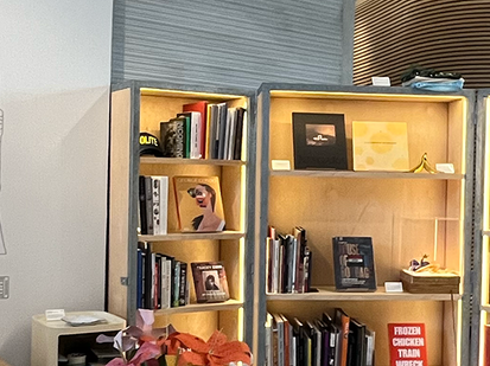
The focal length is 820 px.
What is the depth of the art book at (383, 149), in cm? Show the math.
Edges: (351, 145), (408, 145)
True size ≈ 31.7 cm
Size in pixels = 408 − 351 = 57 px
Distance = focal length × true size ÷ size in pixels = 820 × 31.7 ÷ 57 = 456.0 cm
